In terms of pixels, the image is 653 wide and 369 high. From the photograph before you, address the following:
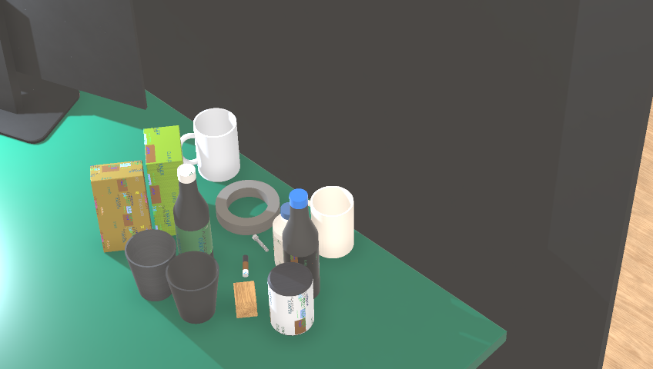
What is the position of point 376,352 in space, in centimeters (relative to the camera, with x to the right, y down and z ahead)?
(8.3, 27.8, 244.8)

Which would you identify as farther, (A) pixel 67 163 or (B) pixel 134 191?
(A) pixel 67 163

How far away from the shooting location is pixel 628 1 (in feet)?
7.595

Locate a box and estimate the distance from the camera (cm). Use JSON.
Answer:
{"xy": [120, 202], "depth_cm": 253.3}

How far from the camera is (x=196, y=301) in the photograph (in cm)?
244.3

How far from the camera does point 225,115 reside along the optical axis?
2.714 metres

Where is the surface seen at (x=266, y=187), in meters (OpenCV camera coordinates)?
(-0.108, 0.006, 2.688)

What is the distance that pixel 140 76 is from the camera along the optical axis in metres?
2.675

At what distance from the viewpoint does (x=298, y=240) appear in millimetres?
2423

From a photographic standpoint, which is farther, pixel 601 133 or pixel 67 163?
pixel 67 163

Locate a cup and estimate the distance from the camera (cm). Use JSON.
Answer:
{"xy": [194, 285], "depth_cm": 252.2}

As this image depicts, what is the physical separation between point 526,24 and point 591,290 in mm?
569

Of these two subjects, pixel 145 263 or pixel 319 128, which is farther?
pixel 319 128

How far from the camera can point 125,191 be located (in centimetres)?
251.6

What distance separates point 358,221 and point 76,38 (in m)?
0.844

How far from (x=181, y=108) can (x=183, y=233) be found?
107.9cm

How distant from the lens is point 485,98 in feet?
8.851

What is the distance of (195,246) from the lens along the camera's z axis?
251.8cm

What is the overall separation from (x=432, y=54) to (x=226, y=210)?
48.1cm
